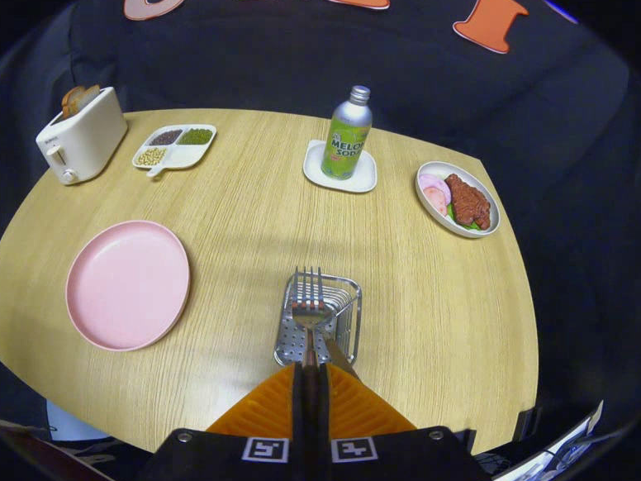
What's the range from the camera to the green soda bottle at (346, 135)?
Close to 378 millimetres.

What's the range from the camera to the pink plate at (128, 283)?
Close to 300 millimetres.

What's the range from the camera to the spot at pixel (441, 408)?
Close to 261 millimetres.

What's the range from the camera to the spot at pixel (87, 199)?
Close to 369 millimetres.

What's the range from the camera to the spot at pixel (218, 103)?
Close to 658 millimetres.

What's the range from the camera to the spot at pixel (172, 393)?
Close to 233 millimetres.

